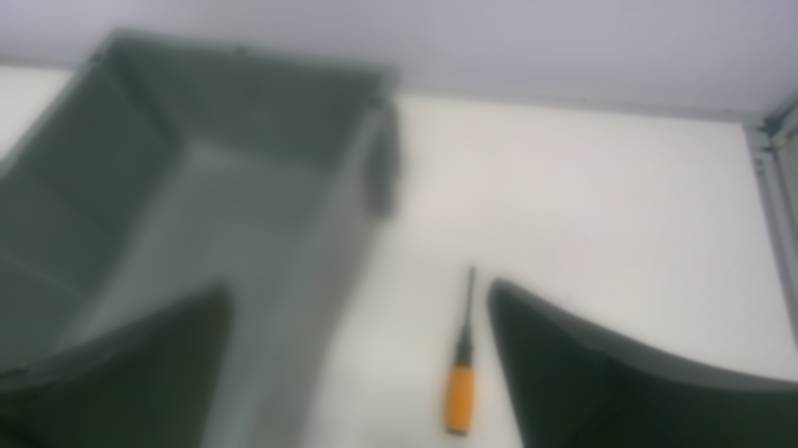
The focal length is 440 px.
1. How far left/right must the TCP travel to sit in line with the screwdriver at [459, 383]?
8.3 cm right
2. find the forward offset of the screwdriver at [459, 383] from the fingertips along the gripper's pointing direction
6.4 cm
